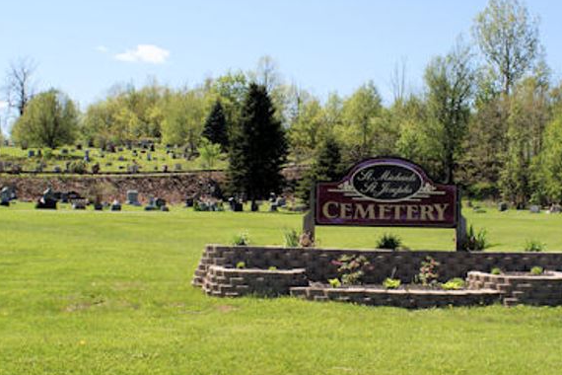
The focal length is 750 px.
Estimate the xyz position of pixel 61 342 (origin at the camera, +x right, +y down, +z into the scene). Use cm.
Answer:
(-297, 212, 1049)

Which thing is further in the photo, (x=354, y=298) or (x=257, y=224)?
(x=257, y=224)

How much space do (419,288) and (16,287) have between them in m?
7.45

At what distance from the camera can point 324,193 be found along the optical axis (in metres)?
16.1

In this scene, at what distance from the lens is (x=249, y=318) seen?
12.6 metres

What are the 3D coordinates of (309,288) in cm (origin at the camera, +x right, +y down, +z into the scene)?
(53, 192, 1414)

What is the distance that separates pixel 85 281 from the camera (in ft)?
48.6

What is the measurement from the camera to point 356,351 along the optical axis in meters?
10.3

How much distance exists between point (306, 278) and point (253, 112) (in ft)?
146

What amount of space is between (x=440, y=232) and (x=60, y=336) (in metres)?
23.3

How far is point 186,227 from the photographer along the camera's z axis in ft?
103

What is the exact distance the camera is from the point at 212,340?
10827 mm

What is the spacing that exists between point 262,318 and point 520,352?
14.3 ft

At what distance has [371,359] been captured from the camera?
9.87m

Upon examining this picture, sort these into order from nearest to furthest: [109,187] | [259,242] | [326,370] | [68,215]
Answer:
[326,370] < [259,242] < [68,215] < [109,187]

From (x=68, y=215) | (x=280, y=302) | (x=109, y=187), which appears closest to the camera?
(x=280, y=302)

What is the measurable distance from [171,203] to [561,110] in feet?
137

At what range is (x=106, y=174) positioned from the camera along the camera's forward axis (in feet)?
233

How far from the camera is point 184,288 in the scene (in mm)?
14830

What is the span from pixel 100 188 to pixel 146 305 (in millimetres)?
54926

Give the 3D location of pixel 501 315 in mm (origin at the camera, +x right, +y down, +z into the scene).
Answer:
(3954, 2294, 13058)

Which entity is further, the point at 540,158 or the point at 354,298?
the point at 540,158

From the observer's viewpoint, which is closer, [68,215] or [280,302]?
[280,302]
